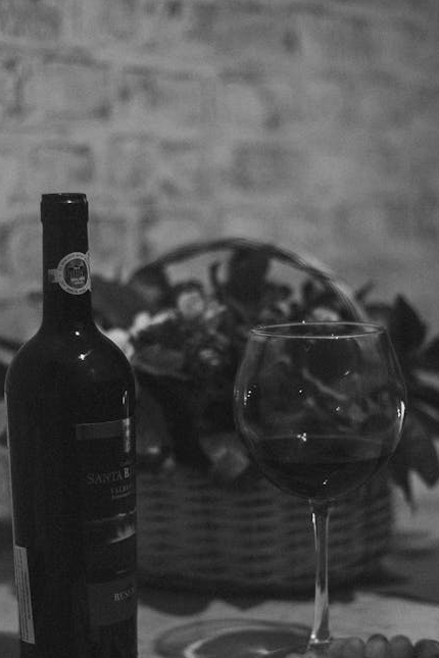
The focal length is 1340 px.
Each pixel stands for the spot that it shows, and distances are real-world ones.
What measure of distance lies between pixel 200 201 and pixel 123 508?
1092 mm

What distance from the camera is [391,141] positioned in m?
2.55

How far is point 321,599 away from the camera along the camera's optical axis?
43.6 inches

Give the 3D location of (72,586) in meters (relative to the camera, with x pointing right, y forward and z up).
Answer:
(-0.12, 1.04, -0.20)

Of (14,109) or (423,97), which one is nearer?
(14,109)

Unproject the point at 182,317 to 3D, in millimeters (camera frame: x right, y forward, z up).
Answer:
(-39, 1408, 12)

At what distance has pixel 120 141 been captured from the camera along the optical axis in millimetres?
1913

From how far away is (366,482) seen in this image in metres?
1.09

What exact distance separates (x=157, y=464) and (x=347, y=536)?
21 centimetres

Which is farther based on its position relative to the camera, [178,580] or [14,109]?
[14,109]

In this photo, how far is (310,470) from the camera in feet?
3.47

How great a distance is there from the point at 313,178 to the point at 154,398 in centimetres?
106

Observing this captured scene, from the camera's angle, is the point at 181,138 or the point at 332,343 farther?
the point at 181,138

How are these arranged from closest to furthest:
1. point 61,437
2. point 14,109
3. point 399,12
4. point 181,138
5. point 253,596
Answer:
point 61,437, point 253,596, point 14,109, point 181,138, point 399,12

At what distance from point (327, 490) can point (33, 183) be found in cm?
81

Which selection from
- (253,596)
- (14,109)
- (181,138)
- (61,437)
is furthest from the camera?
(181,138)

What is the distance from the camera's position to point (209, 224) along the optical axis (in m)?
2.12

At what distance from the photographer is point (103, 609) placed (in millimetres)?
1052

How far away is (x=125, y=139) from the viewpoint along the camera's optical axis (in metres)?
1.92

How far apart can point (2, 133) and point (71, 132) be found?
0.46 ft

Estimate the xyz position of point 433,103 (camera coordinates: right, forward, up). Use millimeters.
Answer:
(418, 2660, 439)

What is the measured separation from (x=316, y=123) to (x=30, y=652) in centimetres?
145

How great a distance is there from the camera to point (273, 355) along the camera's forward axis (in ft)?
3.47
